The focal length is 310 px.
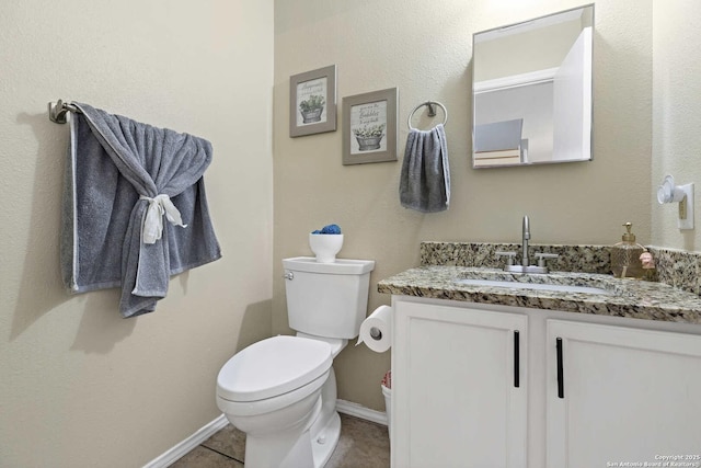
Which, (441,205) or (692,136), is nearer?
(692,136)

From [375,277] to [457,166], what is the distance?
66cm

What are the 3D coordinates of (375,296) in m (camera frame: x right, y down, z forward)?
(0.12, 0.31, 1.56)

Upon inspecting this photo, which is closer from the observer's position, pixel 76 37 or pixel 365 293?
pixel 76 37

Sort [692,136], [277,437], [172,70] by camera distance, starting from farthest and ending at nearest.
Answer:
1. [172,70]
2. [277,437]
3. [692,136]

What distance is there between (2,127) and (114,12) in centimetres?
56

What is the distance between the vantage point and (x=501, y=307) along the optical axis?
815mm

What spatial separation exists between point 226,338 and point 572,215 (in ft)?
5.36

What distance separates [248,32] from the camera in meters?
1.66

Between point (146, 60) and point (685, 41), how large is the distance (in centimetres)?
181

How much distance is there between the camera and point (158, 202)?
3.60 feet

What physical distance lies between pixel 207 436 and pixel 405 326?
117 cm

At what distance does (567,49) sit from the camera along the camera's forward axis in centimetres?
121

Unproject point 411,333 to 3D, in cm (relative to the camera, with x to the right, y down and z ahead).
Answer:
(18, 29, 90)

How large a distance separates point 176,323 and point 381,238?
0.99 metres

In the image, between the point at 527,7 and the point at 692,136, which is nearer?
the point at 692,136

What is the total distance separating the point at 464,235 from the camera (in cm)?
138

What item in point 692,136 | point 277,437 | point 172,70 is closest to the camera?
point 692,136

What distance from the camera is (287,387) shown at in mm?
1006

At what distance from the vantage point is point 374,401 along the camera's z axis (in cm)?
157

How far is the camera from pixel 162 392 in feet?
4.11

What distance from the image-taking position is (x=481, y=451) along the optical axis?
826 millimetres

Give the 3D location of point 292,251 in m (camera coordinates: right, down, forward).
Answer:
(-0.33, 0.10, 1.77)
